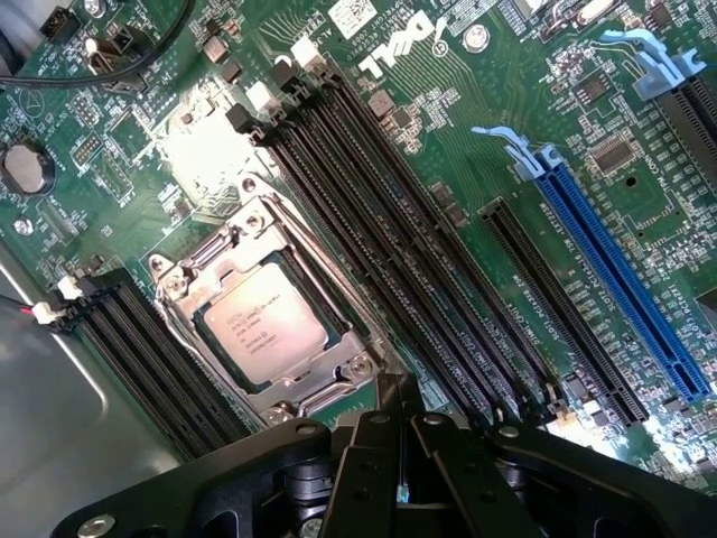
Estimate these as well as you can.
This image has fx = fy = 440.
- Now find how far the spot at pixel (593, 504) is from the spot at pixel (255, 64). Measure in millimeters.
- around 162 millimetres
- In this image, is the spot at pixel (593, 504) over 40 millimetres away from the camera?
- yes
- Tell me the distance between the spot at pixel (388, 89) and the spot at pixel (368, 465). Measure in millimeters.
- around 118 millimetres
- So how far is the spot at pixel (89, 373) from the spot at pixel (30, 336)? Measure in millimeters.
- around 29 millimetres
- Compute the depth of the spot at pixel (368, 465) in camera coordinates. Measure in millimeters.
- around 88 millimetres
- What's the camera's distance to the spot at pixel (255, 64)? Measure in millimeters.
- around 157 millimetres
